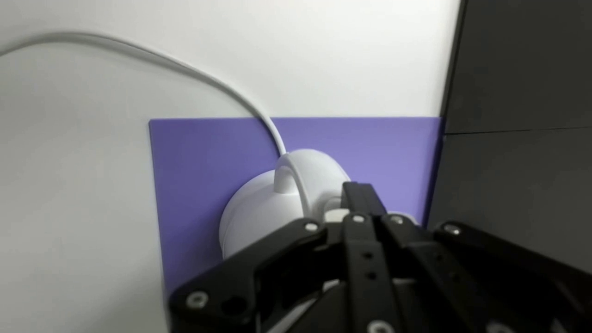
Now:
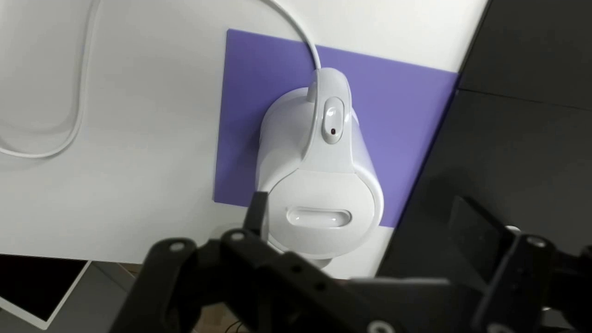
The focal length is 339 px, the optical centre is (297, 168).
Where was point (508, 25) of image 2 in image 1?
[483, 54]
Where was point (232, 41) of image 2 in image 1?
[159, 135]
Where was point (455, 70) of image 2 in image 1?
[436, 114]
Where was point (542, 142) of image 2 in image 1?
[540, 170]
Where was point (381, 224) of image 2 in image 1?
hidden
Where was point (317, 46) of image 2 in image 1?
[273, 118]
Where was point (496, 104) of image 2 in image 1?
[488, 142]
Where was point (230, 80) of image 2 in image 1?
[166, 184]
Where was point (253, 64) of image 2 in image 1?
[193, 156]
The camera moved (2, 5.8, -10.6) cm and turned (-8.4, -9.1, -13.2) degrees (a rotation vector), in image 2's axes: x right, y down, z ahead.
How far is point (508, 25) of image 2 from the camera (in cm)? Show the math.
Same point in image 1: (483, 54)
Lens distortion: small
Corrected for the turn = (483, 54) rotated by (8.4, 9.1, 13.2) degrees = (607, 40)
Shift in x = 607 - 508 = 99 px
Pixels from centre = 607 - 297 = 310 px
Depth = (focal length * move right - pixels from centre * move ahead) / shift = (339 * 2 - 310 * (-10.6)) / 99 = (678 - (-3286)) / 99 = 3964 / 99 = 40.0 cm
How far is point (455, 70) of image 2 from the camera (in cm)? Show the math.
Same point in image 1: (436, 114)
Lens distortion: small
Corrected for the turn = (436, 114) rotated by (8.4, 9.1, 13.2) degrees = (525, 99)
Shift in x = 525 - 455 = 70 px
Pixels from centre = 525 - 297 = 228 px
Depth = (focal length * move right - pixels from centre * move ahead) / shift = (339 * 2 - 228 * (-10.6)) / 70 = (678 - (-2416.8)) / 70 = 3094.8 / 70 = 44.2 cm
